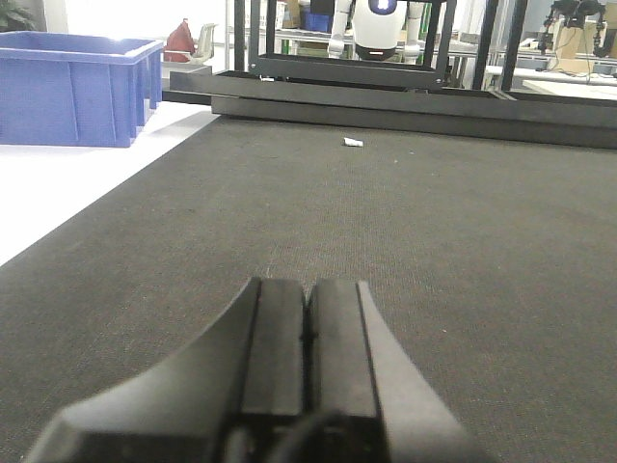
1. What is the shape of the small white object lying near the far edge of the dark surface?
The small white object appears roughly rectangular.
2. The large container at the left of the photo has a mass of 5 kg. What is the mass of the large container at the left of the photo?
5 kg
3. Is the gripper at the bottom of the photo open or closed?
The gripper is closed, as its two fingers are together.
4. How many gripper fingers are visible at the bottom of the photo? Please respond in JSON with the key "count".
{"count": 2}
5. Of the surface at (67, 345) and the blue plastic bin @ (72, 87), which has the smaller depth? Reply in plain English.
Of the surface at (67, 345) and the blue plastic bin @ (72, 87), the shallower in depth is the surface at (67, 345).
6. Give me the depth of the surface at (445, 249). Reply in plain English.
Seen from the camera, the surface at (445, 249) lies at a depth of 0.489 metres.
